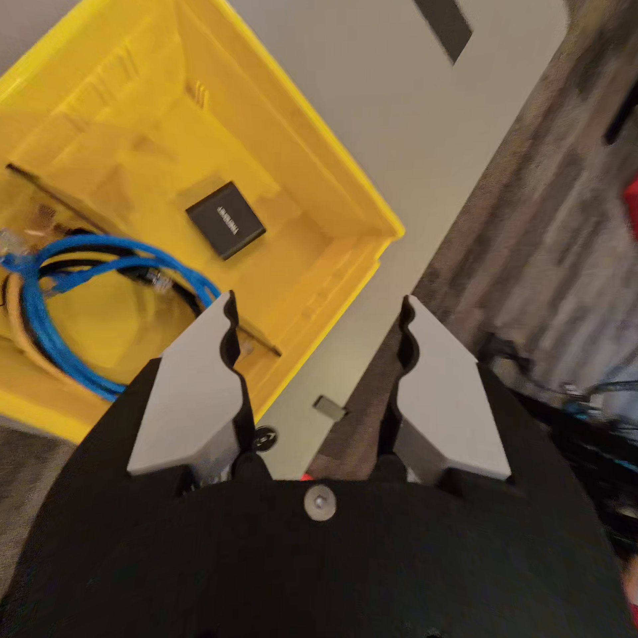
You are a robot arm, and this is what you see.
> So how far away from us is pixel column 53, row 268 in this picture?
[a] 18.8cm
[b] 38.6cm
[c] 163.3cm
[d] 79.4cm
a
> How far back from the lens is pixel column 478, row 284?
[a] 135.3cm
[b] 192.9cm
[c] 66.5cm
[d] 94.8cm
a
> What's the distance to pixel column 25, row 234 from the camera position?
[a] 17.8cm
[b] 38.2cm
a
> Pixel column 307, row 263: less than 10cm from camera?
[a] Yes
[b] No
b
